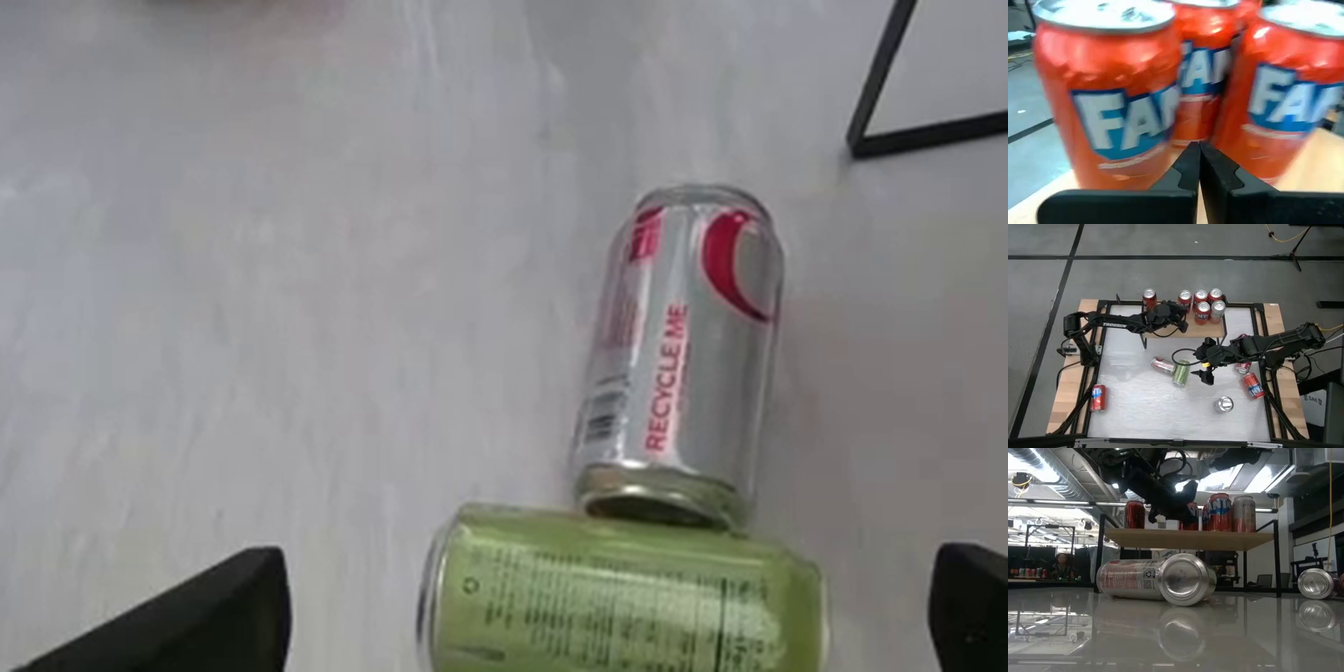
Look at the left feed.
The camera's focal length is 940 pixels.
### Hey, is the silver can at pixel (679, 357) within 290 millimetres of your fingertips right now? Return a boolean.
true

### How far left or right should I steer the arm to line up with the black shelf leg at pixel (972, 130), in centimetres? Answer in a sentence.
The lateral move that lines the hand up with the black shelf leg at pixel (972, 130) is 18.4 centimetres right.

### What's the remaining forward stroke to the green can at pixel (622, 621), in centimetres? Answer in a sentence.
In the pointing direction, the distance still to close between the jaws and the green can at pixel (622, 621) is 14.3 centimetres.

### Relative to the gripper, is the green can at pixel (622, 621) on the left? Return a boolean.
false

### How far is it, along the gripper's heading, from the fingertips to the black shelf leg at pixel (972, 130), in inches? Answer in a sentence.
Ignoring sideways offset, the black shelf leg at pixel (972, 130) is ahead of the fingertips along the approach axis by 13.2 inches.

